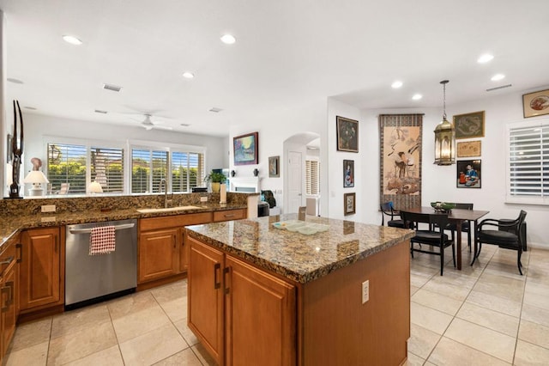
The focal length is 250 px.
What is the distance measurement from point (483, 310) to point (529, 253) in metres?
2.93

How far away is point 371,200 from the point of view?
587 centimetres

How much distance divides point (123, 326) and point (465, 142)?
6458 mm

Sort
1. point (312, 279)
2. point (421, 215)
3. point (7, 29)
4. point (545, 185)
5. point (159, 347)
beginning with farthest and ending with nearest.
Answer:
point (545, 185) → point (421, 215) → point (7, 29) → point (159, 347) → point (312, 279)

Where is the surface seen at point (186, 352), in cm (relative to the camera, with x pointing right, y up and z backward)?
(-66, -127, -189)

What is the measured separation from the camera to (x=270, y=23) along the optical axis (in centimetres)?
255

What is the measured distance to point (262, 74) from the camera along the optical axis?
3.82 m

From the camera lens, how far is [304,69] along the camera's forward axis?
3629 millimetres

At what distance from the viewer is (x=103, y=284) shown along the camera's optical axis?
264 centimetres

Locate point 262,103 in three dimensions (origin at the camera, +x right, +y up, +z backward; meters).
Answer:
(-0.24, 1.67, -5.33)

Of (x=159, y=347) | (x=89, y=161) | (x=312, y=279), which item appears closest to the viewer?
(x=312, y=279)

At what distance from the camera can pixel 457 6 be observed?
2318 millimetres

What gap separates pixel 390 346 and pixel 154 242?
2514mm

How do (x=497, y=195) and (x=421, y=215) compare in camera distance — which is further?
(x=497, y=195)

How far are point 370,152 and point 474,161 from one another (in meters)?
2.01

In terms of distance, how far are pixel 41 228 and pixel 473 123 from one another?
22.9 feet

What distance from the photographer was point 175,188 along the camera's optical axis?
848cm

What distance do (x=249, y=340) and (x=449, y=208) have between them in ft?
13.1

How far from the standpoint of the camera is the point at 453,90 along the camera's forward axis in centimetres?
455

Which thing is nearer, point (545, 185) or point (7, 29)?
point (7, 29)

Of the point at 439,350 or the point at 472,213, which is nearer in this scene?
the point at 439,350

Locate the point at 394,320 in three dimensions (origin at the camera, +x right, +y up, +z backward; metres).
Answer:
(0.77, -0.88, -1.63)

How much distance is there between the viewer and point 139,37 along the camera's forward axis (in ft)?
9.12
